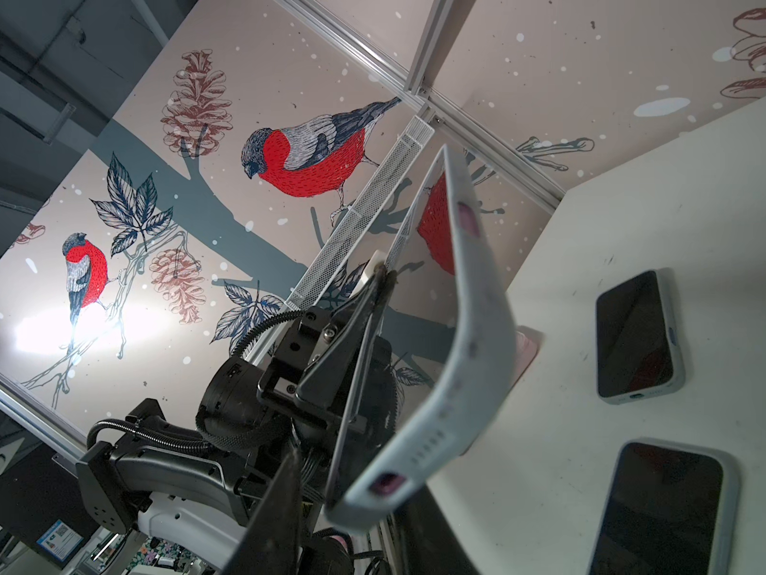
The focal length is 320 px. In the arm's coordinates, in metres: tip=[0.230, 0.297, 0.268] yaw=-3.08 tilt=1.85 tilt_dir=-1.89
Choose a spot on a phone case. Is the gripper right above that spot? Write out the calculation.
Phone case: pixel (477, 339)
Going straight down, the gripper lands at: (347, 468)
Offset right in the picture ≈ 0.047 m
Offset up in the picture ≈ -0.041 m, after correcting for the viewing angle (in raw pixels, the point is above the landing spot)
Picture right, in the arm's axes = (cos(yaw), sin(yaw)) = (cos(-3.08), sin(-3.08)) = (-0.998, -0.062)
Picture up, in the arm's axes = (-sin(yaw), cos(yaw)) = (0.062, -0.998)
Move = offset right × picture right + offset up × picture up = 0.047 × (-0.998, -0.062) + (-0.041) × (0.062, -0.998) = (-0.049, 0.038) m
Target = tip + move = (0.230, 0.297) + (-0.049, 0.038) = (0.181, 0.335) m
Distance to move = √((-0.049)² + 0.038²) = 0.062 m
Lined up (within 0.02 m)? 0.062 ≥ 0.02, so no
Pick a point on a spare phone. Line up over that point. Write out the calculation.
Spare phone: pixel (636, 333)
Going straight down, the gripper lands at: (347, 468)
Offset right in the picture ≈ 0.192 m
Offset up in the picture ≈ 0.249 m
Picture right, in the arm's axes = (cos(yaw), sin(yaw)) = (cos(-3.08), sin(-3.08)) = (-0.998, -0.062)
Picture up, in the arm's axes = (-sin(yaw), cos(yaw)) = (0.062, -0.998)
Move = offset right × picture right + offset up × picture up = 0.192 × (-0.998, -0.062) + 0.249 × (0.062, -0.998) = (-0.176, -0.260) m
Target = tip + move = (0.230, 0.297) + (-0.176, -0.260) = (0.054, 0.037) m
Distance to move = √((-0.176)² + (-0.260)²) = 0.314 m
Lined up before moving (within 0.02 m)? 0.314 ≥ 0.02, so no
